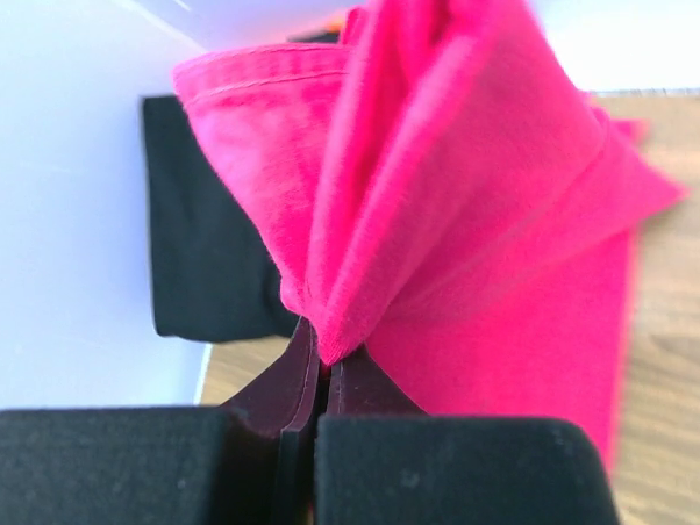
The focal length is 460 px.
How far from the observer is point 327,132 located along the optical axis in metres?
0.136

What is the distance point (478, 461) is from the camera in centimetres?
3.1

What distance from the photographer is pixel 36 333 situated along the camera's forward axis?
35.8cm

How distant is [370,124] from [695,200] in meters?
0.212

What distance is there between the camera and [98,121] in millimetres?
370

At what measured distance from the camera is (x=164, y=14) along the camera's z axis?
38.3 centimetres

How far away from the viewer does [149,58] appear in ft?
1.298

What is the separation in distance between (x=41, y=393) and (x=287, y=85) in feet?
1.205

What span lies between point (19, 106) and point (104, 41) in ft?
0.279

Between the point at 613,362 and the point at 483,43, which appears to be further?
the point at 613,362

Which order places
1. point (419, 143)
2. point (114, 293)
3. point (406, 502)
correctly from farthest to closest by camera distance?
point (114, 293)
point (419, 143)
point (406, 502)

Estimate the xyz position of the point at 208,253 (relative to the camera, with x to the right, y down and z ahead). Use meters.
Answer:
(-0.111, -0.007, 0.359)

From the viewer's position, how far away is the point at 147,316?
1.421 ft

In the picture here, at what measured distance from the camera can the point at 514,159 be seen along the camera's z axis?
0.167 m

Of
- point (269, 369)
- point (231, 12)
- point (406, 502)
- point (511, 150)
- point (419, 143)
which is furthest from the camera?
point (231, 12)

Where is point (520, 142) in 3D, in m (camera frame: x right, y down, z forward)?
(0.062, -0.044, 0.166)

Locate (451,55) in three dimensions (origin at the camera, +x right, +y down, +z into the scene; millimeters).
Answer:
(32, -65, 143)

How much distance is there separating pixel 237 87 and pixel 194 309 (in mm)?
268

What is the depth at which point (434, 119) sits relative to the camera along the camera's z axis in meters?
0.142

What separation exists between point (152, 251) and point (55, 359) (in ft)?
0.386

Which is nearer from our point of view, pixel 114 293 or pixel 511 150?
pixel 511 150

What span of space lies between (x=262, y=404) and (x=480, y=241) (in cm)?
11.9

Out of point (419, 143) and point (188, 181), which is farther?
point (188, 181)
